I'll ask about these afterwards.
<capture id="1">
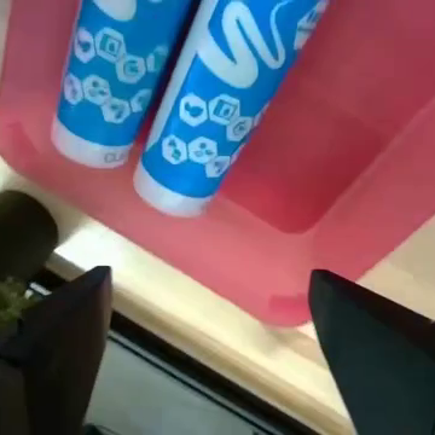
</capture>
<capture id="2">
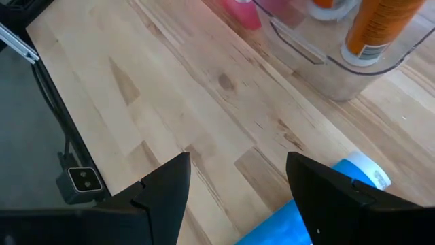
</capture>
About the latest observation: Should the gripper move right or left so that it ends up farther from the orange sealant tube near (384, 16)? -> left
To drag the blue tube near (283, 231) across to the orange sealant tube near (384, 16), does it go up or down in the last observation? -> up
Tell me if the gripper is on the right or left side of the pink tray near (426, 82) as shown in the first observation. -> left
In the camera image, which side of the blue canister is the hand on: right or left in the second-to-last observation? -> left
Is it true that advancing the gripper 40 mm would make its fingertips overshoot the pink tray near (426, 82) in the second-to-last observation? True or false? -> false
